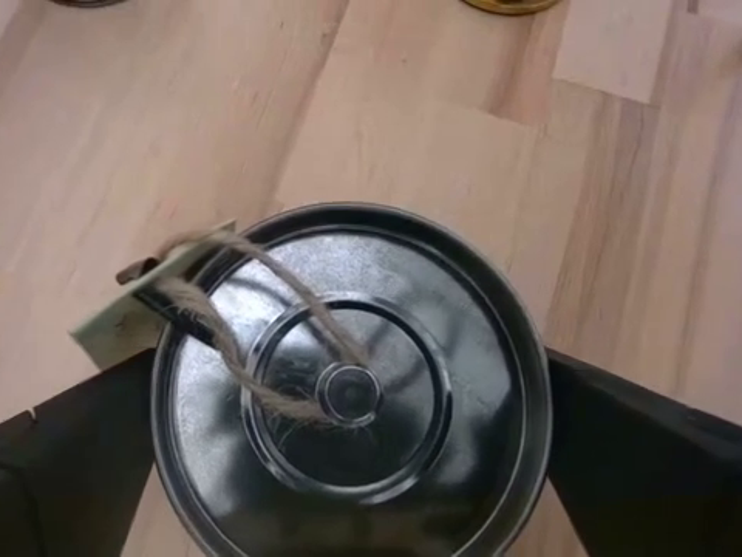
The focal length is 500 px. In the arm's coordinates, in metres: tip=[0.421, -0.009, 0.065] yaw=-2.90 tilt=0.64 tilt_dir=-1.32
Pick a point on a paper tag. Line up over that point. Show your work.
Paper tag: at (141, 310)
Spot straight below the gripper: (346, 368)
Offset right in the image ≈ -0.041 m
Offset up in the image ≈ 0.009 m
Image right, in the arm's axes = (cos(yaw), sin(yaw)) = (cos(-2.90), sin(-2.90)) = (-0.971, -0.239)
Image up, in the arm's axes = (-sin(yaw), cos(yaw)) = (0.239, -0.971)
Move = offset right × image right + offset up × image up = -0.041 × (-0.971, -0.239) + 0.009 × (0.239, -0.971) = (0.042, 0.001) m
New position = tip + move = (0.421, -0.009) + (0.042, 0.001) = (0.463, -0.008) m
Distance to move = √(0.042² + 0.001²) = 0.042 m
Lined up before the move (within 0.02 m)? 0.042 ≥ 0.02, so no
